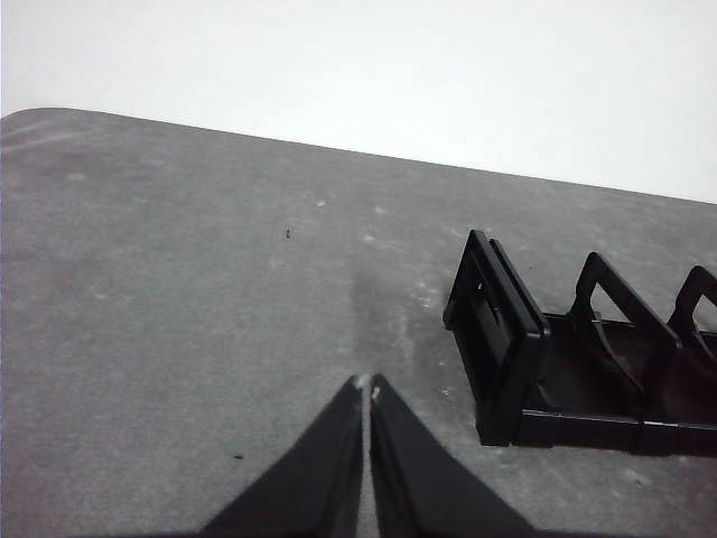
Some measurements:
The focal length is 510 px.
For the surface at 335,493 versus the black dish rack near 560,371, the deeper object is the black dish rack near 560,371.
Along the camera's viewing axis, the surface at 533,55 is 658 mm out.
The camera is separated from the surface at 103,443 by 249 mm.
